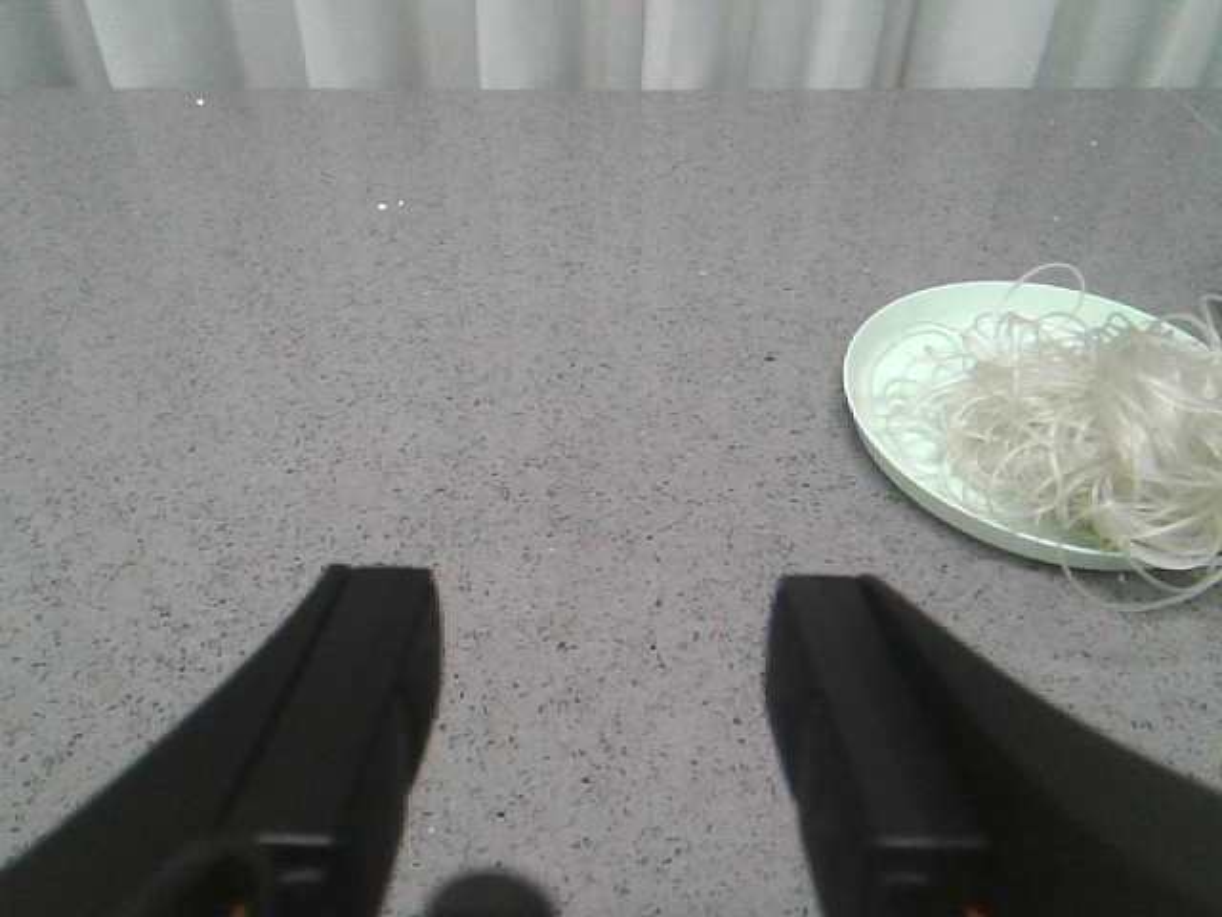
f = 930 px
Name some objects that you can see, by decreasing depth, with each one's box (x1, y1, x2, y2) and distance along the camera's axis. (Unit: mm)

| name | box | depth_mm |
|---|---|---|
| light green plate | [844, 281, 1151, 571] | 461 |
| white noodle pile | [884, 296, 1222, 609] | 340 |

